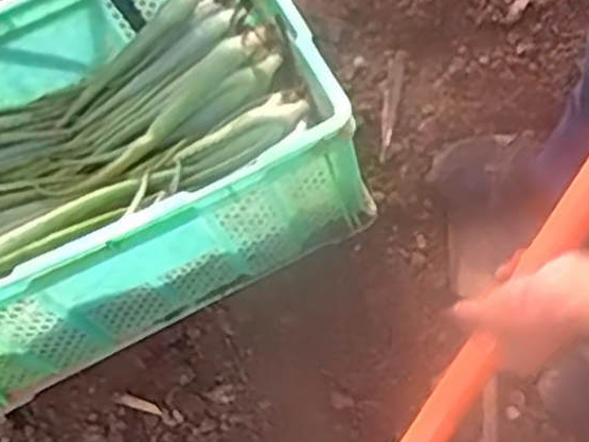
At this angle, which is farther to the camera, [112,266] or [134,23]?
[134,23]

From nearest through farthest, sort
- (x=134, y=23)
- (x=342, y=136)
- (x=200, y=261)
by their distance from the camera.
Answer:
(x=342, y=136) < (x=200, y=261) < (x=134, y=23)

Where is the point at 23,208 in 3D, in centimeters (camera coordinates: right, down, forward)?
(-37.5, -1.2, 121.3)

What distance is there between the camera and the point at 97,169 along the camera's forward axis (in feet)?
4.04

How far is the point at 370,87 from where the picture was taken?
1.33 meters

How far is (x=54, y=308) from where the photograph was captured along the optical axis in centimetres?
106.3

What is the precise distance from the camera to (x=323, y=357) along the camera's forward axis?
1.23 metres

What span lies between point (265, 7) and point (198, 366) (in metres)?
0.53

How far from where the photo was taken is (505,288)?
557 mm

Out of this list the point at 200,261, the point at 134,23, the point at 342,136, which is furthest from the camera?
the point at 134,23

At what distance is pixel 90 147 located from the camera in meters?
1.25

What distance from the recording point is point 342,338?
123.0 cm

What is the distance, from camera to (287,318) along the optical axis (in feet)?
4.11

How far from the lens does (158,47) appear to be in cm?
121.9

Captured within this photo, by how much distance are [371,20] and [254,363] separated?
595 mm

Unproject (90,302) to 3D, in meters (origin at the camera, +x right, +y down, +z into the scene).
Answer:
(-0.260, 0.110, 1.088)

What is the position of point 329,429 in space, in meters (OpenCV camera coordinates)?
(0.054, 0.318, 1.192)

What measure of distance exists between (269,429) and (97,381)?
0.856 ft

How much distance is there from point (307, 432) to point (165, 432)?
0.22m

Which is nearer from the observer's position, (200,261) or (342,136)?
(342,136)

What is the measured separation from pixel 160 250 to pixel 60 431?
379mm

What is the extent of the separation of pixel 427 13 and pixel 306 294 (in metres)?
0.49
